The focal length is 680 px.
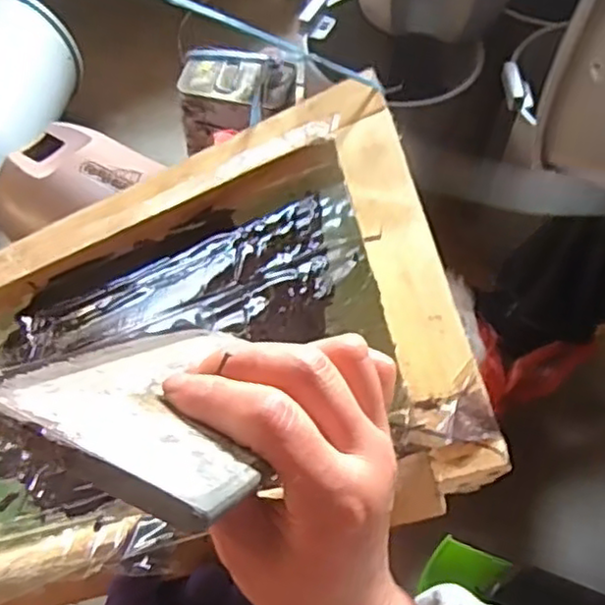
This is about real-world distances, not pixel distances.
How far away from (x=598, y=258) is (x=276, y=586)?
24.72 inches

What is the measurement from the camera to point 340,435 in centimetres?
24.0

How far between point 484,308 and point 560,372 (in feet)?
0.50

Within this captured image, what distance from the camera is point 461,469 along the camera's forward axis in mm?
293

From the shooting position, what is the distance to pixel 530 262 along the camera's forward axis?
2.775 feet

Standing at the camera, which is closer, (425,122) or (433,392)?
(433,392)

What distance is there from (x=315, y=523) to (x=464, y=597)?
13.4cm

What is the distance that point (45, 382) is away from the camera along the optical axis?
0.23 meters

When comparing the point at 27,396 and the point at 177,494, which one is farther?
the point at 27,396

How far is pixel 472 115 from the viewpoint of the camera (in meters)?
1.08

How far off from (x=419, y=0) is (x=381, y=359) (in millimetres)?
836

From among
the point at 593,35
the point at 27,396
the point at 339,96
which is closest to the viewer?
the point at 27,396

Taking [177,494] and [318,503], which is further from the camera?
[318,503]

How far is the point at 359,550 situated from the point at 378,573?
2.9cm

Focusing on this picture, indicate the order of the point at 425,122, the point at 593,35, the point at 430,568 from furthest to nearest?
the point at 425,122 → the point at 430,568 → the point at 593,35

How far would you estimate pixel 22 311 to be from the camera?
0.48m

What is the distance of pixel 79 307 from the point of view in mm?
486

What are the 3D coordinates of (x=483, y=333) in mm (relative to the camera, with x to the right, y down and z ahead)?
(265, 51, 1017)

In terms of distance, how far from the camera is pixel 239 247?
1.464ft

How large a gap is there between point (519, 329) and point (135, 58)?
0.93 m

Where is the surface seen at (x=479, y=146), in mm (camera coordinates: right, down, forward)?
(265, -228, 1082)

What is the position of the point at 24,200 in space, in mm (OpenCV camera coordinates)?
(-426, -150, 1039)

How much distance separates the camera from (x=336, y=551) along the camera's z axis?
23.3 cm
